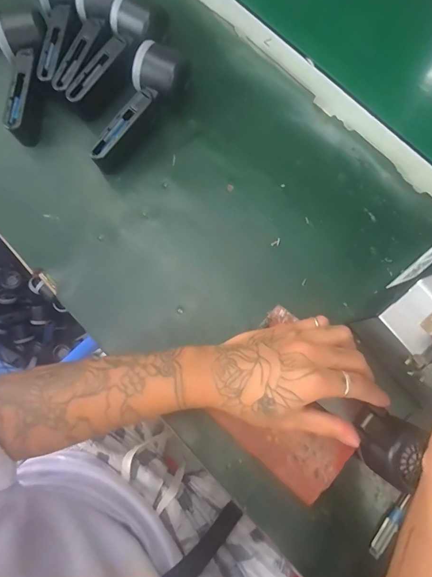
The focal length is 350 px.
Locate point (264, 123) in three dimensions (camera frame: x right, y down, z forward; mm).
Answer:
(62, -210, 440)

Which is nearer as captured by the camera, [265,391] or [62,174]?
[265,391]

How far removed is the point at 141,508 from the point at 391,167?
21.28 inches

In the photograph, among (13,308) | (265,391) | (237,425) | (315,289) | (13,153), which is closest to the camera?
(265,391)

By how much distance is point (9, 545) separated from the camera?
0.275 m

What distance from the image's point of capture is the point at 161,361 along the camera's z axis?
1.018 feet

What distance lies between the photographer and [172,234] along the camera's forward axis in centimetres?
41.7

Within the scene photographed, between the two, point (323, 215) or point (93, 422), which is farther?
point (323, 215)

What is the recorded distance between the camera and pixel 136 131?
1.342 ft

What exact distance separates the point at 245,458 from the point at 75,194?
0.393 metres

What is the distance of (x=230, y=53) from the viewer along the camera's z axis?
1.460 ft

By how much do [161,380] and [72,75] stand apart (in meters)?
0.377

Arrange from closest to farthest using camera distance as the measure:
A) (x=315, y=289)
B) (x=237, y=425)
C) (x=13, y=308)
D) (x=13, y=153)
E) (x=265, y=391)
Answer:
(x=265, y=391)
(x=237, y=425)
(x=315, y=289)
(x=13, y=153)
(x=13, y=308)

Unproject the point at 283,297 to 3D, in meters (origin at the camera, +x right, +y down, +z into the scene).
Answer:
(0.078, 0.011, 0.399)

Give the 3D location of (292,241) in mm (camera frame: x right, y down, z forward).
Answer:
(91, -56, 413)

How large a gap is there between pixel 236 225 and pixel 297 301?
117mm

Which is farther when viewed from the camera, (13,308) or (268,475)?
(13,308)

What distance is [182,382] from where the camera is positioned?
295mm

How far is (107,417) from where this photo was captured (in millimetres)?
298

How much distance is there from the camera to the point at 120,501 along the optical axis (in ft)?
1.471

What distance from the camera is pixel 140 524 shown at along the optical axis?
0.436 meters

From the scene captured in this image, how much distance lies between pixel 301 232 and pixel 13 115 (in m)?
0.364

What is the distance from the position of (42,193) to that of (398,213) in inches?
18.25
